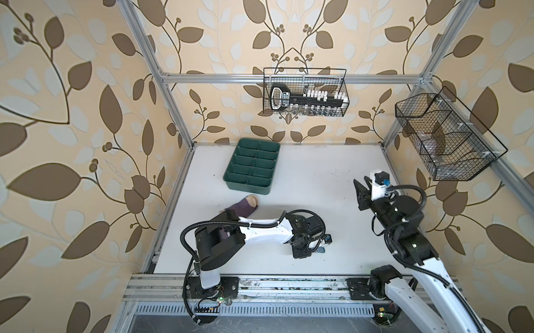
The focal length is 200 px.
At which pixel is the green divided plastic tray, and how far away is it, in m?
(251, 166), 1.038 m
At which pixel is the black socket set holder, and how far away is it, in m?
(310, 101), 0.847 m
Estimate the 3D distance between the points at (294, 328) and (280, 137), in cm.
89.6
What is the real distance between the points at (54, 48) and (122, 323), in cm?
84.9
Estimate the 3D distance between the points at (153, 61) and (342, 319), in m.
1.234
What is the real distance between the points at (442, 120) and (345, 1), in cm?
58.1
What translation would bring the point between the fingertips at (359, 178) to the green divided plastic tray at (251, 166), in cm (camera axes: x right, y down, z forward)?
-41.1, -3.7, 33.0
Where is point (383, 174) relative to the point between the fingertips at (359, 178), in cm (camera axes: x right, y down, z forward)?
1.5, -1.7, -12.9
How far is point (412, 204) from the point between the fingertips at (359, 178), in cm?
20.6
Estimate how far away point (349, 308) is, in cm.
71.5
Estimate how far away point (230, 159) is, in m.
1.060
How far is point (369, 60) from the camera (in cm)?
88.2
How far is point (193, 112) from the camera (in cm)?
109.2
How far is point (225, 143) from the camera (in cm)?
123.4
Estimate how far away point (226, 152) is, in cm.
121.9
